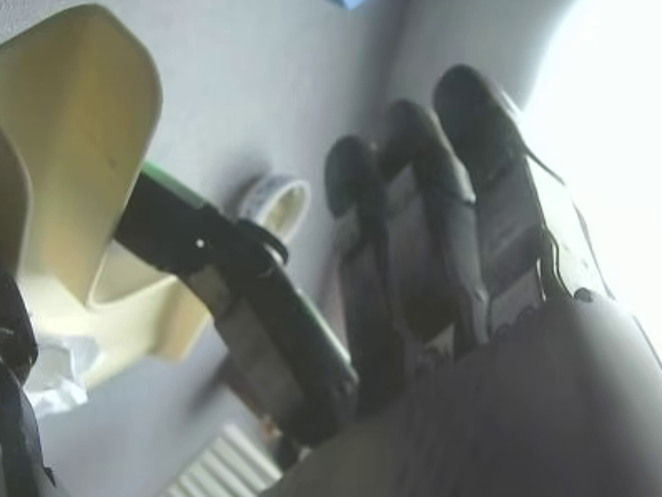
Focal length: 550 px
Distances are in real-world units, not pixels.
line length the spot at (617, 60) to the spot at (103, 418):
31 centimeters.
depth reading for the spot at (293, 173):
31 centimeters.
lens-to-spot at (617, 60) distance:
26 centimeters.
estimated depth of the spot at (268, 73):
25 centimeters.
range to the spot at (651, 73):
25 centimeters.
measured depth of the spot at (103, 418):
28 centimeters.
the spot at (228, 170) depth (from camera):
26 centimeters.
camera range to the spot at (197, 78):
21 centimeters.
